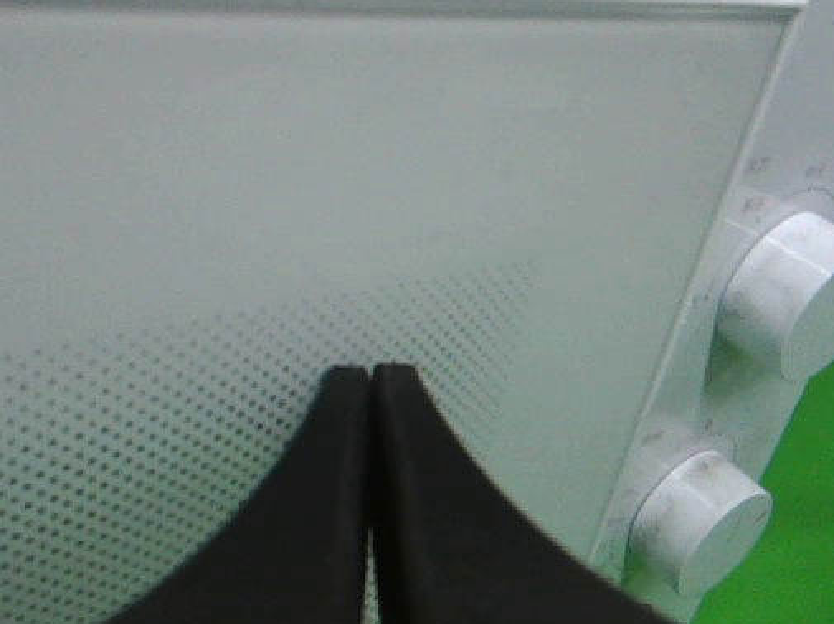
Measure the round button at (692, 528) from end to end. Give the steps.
Physical size ≈ 4.5 cm
Edge pixels: (655, 568), (744, 475)
Size in the image = √((744 − 655)² + (568 − 475)²) = 129 px
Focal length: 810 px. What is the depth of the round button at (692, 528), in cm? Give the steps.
Distance = focal length × physical size / size in the image = 810 × 4.5 / 129 = 28.3 cm
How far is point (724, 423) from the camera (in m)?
0.291
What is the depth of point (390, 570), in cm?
8.7
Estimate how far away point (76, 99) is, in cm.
8.6
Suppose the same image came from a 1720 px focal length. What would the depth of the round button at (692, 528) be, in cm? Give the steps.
Distance = focal length × physical size / size in the image = 1720 × 4.5 / 129 = 60.0 cm
